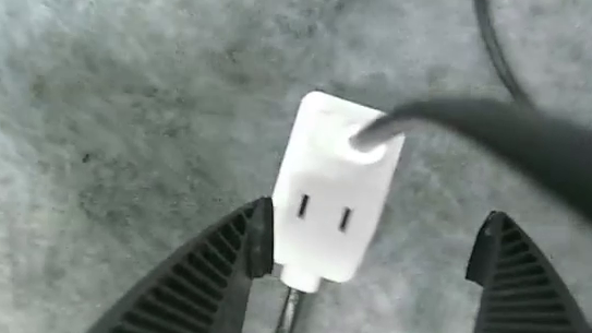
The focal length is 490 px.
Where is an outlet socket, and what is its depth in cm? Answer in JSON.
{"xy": [334, 186], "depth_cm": 13.6}
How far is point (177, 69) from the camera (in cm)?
15.7
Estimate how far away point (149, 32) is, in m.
0.157
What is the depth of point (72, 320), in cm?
16.7
